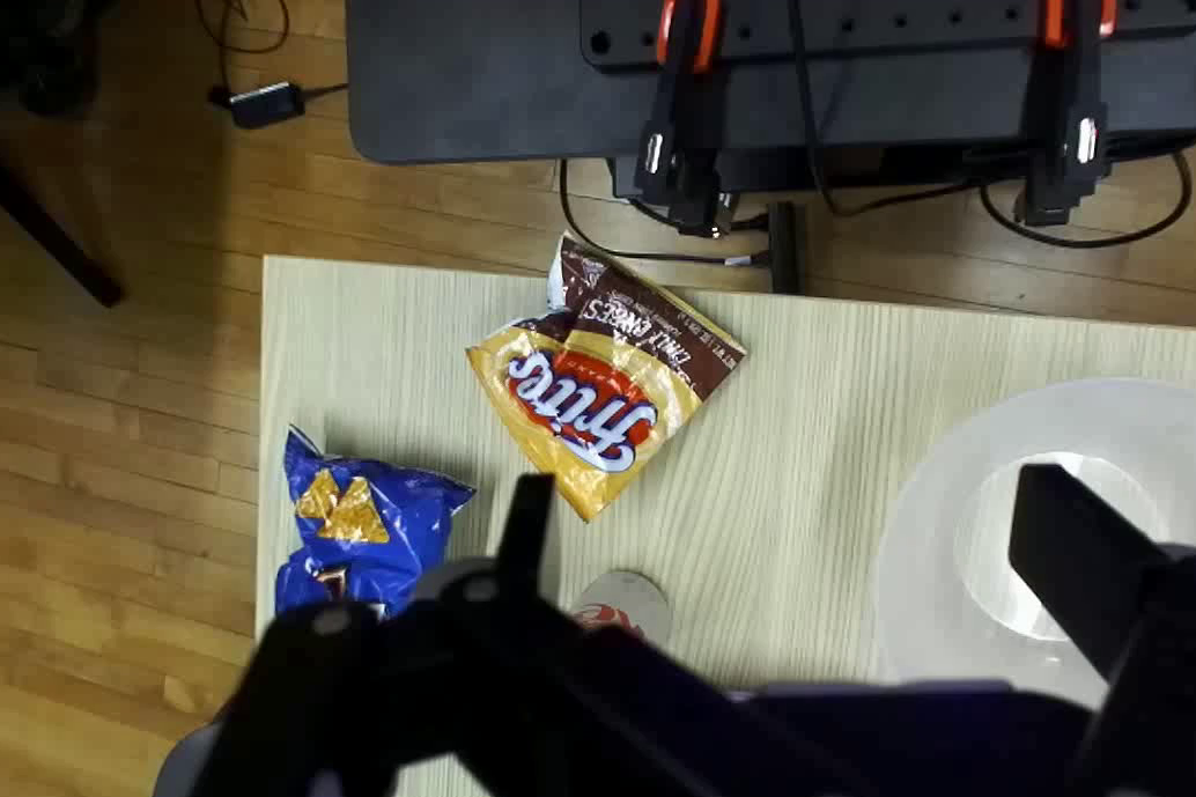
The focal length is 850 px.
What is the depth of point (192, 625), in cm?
149.7
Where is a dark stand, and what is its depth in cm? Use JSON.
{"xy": [481, 80], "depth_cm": 47.8}
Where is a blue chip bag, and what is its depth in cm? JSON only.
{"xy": [364, 519], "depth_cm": 50.3}
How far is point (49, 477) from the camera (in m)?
1.525
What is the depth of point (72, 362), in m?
1.484
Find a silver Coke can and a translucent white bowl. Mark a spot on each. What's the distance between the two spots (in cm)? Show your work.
Silver Coke can: pixel (627, 603), depth ≈ 47.0 cm
Translucent white bowl: pixel (922, 567), depth ≈ 44.3 cm
Gap in the image plane ≈ 15.6 cm
Depth gap = 47.0 - 44.3 = 2.7 cm
Straight-line distance = sqrt(gap in the image plane^2 + depth gap^2) = sqrt(15.6^2 + 2.7^2) = 15.8 cm
